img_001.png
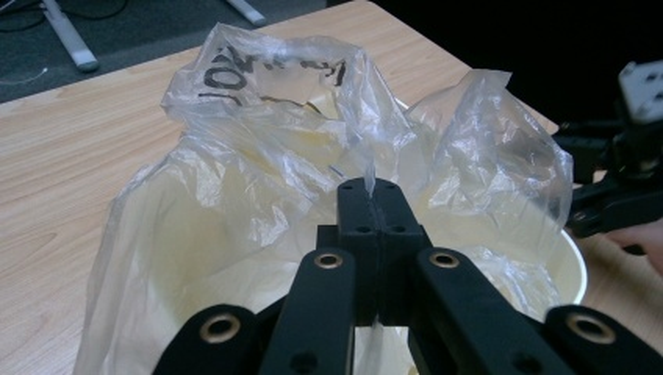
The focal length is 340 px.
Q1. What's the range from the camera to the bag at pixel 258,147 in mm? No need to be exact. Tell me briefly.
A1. About 181 mm.

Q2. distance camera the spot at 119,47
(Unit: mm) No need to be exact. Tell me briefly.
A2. 1388 mm, roughly.

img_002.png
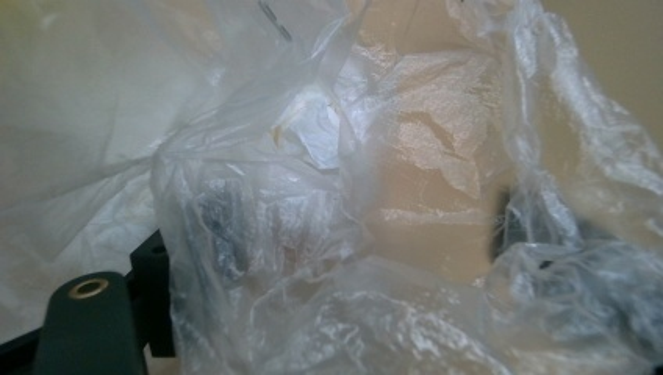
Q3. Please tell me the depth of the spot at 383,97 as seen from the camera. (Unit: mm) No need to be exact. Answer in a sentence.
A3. I'd say 208 mm.

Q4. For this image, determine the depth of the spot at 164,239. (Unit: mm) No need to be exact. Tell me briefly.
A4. 84 mm from the camera.

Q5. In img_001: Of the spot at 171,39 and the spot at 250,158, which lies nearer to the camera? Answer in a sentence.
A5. The spot at 250,158 is closest.

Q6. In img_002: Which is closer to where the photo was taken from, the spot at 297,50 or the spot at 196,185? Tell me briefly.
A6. the spot at 196,185

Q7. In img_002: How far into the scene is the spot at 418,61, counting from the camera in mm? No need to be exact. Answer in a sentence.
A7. It's about 222 mm away.

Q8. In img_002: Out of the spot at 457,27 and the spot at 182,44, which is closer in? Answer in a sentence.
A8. The spot at 182,44 is closer.

